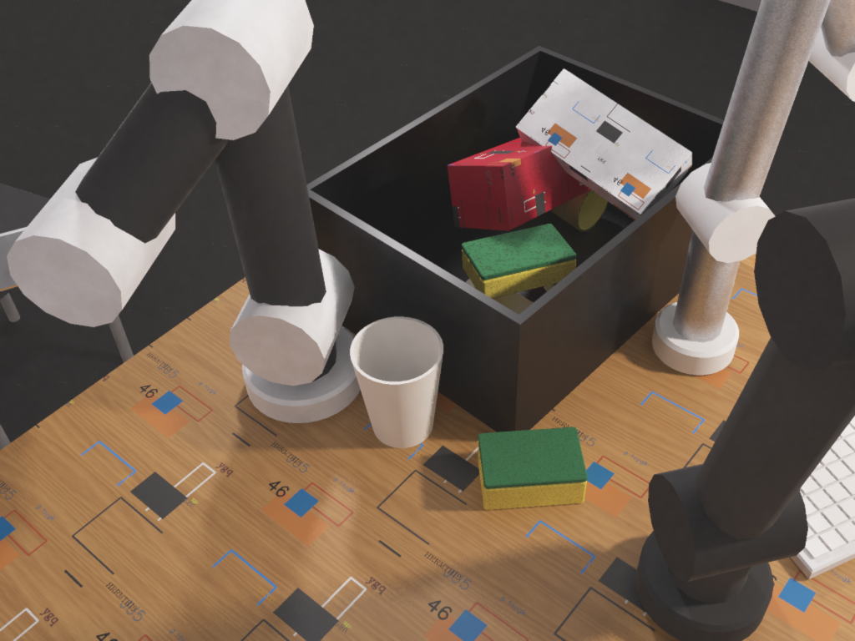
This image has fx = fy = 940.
The extra depth of the cup located at (398, 360) over pixel (277, 2) is 22.2 cm.
The extra depth of pixel (372, 210) over the sponge located at (518, 260) is 14.4 cm.
The camera is separated from the box located at (508, 186) by 96.0 cm.
